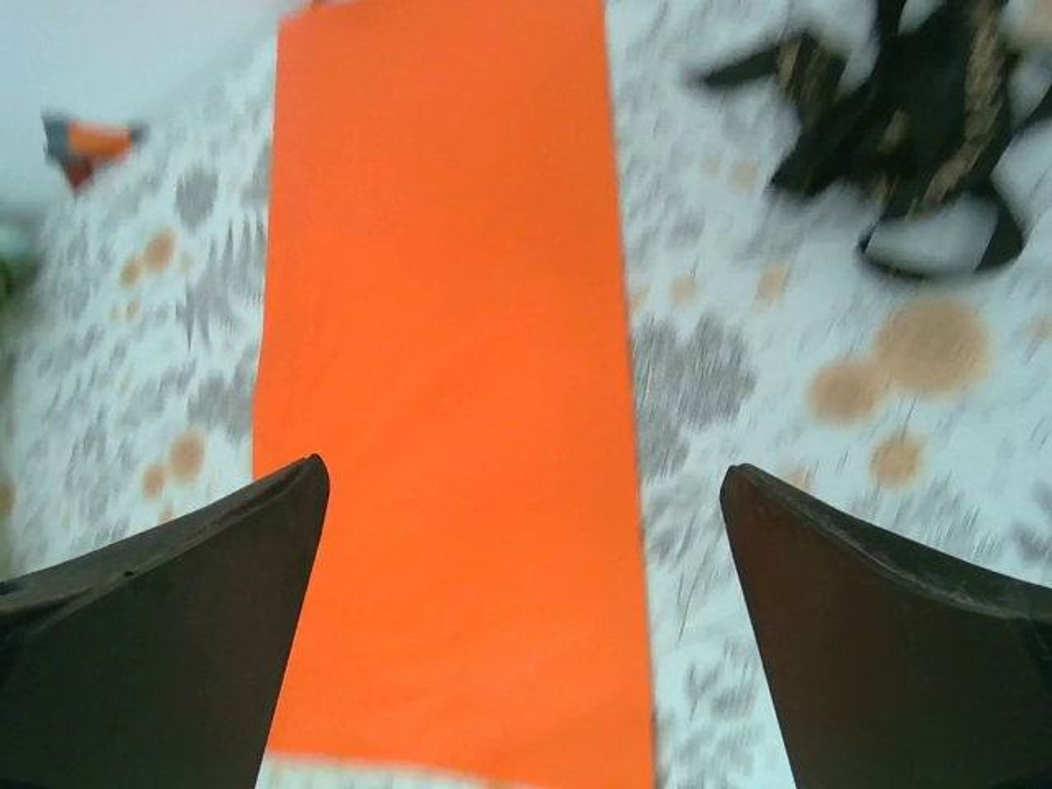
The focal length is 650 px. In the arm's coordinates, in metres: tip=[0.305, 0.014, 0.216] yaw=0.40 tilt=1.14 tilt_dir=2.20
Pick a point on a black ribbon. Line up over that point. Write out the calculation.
Black ribbon: at (913, 140)
Where the gripper would land: (708, 508)
Offset right in the picture ≈ 0.108 m
Offset up in the picture ≈ 0.161 m
Picture right, in the arm's axes = (cos(yaw), sin(yaw)) = (cos(0.40), sin(0.40)) = (0.921, 0.389)
Picture up, in the arm's axes = (-sin(yaw), cos(yaw)) = (-0.389, 0.921)
Move = offset right · picture right + offset up · picture up = 0.108 · (0.921, 0.389) + 0.161 · (-0.389, 0.921) = (0.037, 0.190) m
Goal = tip + move = (0.305, 0.014) + (0.037, 0.190) = (0.342, 0.204) m
Distance to move = √(0.037² + 0.190²) = 0.194 m
Lined up already (within 0.02 m)? 0.194 ≥ 0.02, so no
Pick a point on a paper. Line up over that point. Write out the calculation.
Paper: at (444, 411)
Where the gripper would land: (708, 508)
Offset right in the picture ≈ -0.157 m
Offset up in the picture ≈ 0.062 m
Picture right, in the arm's axes = (cos(yaw), sin(yaw)) = (cos(0.40), sin(0.40)) = (0.921, 0.389)
Picture up, in the arm's axes = (-sin(yaw), cos(yaw)) = (-0.389, 0.921)
Move = offset right · picture right + offset up · picture up = -0.157 · (0.921, 0.389) + 0.062 · (-0.389, 0.921) = (-0.169, -0.004) m
Goal = tip + move = (0.305, 0.014) + (-0.169, -0.004) = (0.136, 0.010) m
Distance to move = √((-0.169)² + (-0.004)²) = 0.169 m
Lined up already (within 0.02 m)? 0.169 ≥ 0.02, so no
